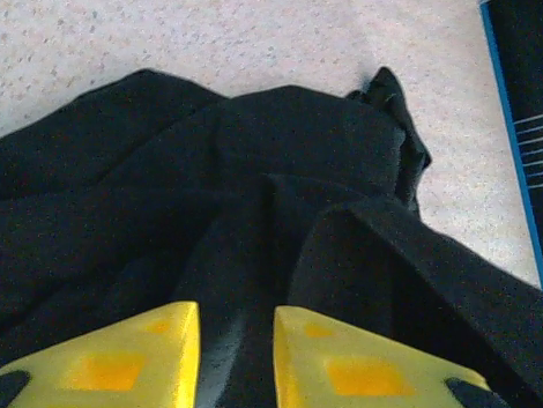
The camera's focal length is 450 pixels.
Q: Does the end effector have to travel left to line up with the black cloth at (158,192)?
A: yes
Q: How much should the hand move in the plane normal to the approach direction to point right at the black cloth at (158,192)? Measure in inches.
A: 1.9 in left / 2.6 in down
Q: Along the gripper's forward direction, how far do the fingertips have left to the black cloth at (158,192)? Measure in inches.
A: about 6.6 in
